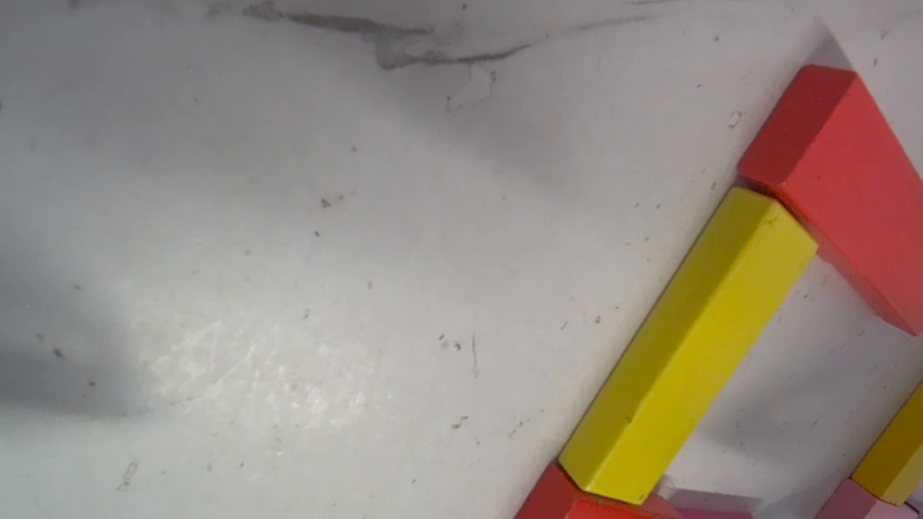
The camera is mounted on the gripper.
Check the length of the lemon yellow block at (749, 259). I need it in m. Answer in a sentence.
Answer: Based on the photo, the length of the lemon yellow block at (749, 259) is estimated at 0.089 metres.
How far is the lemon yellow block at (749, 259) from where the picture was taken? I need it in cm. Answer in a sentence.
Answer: The lemon yellow block at (749, 259) has a depth from the camera of 15.5 centimetres.
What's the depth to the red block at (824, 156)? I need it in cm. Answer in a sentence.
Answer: The range from the camera to the red block at (824, 156) is 15.0 centimetres.
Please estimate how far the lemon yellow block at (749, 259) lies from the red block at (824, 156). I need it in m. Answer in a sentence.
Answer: The Euclidean distance from the lemon yellow block at (749, 259) to the red block at (824, 156) measures 0.029 metres.
